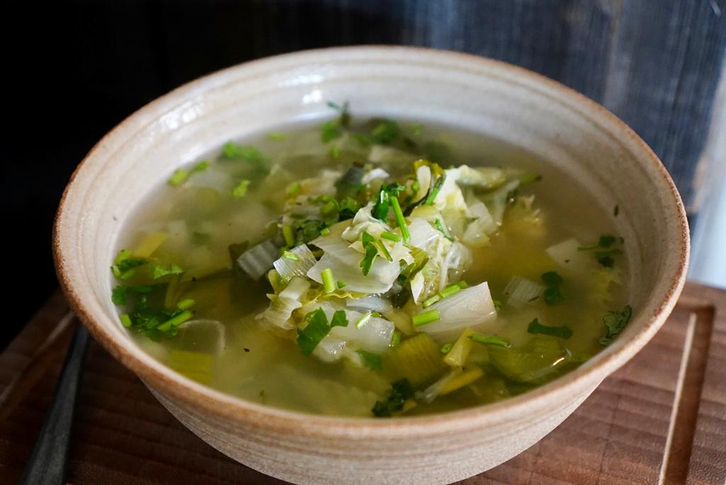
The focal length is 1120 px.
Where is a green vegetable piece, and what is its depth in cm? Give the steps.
Pixel: (490, 340)
Endpoints: (469, 336), (511, 344)
Apparent size = √((511 − 469)² + (344 − 336)²) = 43 px
Physical size ≈ 1.2 cm
Depth = focal length × physical size ÷ apparent size = 1120 × 1.2 ÷ 43 = 31.3 cm
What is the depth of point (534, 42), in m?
0.446
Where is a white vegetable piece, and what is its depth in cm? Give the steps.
Pixel: (462, 314)
Endpoints: (422, 331), (493, 301)
Apparent size = √((493 − 422)² + (331 − 301)²) = 77 px
Physical size ≈ 2.2 cm
Depth = focal length × physical size ÷ apparent size = 1120 × 2.2 ÷ 77 = 32.0 cm
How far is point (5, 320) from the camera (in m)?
0.450
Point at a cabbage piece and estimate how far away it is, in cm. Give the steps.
Pixel: (352, 266)
Endpoints: (320, 259), (398, 274)
Apparent size = √((398 − 320)² + (274 − 259)²) = 79 px
Physical size ≈ 2.3 cm
Depth = focal length × physical size ÷ apparent size = 1120 × 2.3 ÷ 79 = 32.6 cm
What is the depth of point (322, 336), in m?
0.317
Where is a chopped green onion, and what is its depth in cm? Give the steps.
Pixel: (400, 219)
Endpoints: (393, 197), (408, 242)
Apparent size = √((408 − 393)² + (242 − 197)²) = 47 px
Physical size ≈ 1.4 cm
Depth = focal length × physical size ÷ apparent size = 1120 × 1.4 ÷ 47 = 33.4 cm
